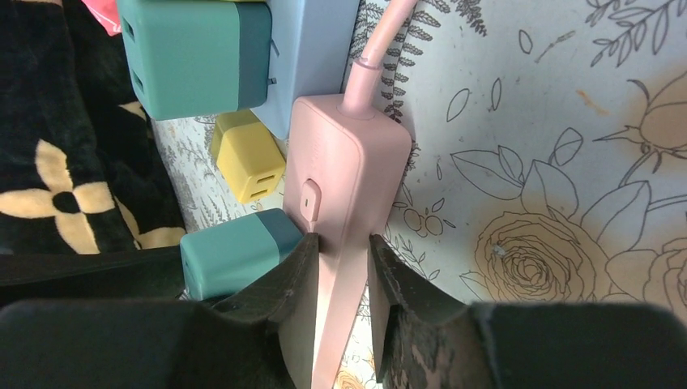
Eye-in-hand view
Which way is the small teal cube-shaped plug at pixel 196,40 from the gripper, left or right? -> left
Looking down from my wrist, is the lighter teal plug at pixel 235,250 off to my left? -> yes
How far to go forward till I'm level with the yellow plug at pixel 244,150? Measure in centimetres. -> 6.6 cm
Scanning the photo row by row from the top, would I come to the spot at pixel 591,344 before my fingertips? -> no
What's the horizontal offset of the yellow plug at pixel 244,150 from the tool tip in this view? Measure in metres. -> 0.057 m left
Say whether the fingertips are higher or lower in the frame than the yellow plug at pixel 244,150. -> lower
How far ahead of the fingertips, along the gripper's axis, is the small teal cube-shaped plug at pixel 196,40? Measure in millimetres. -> 32 mm
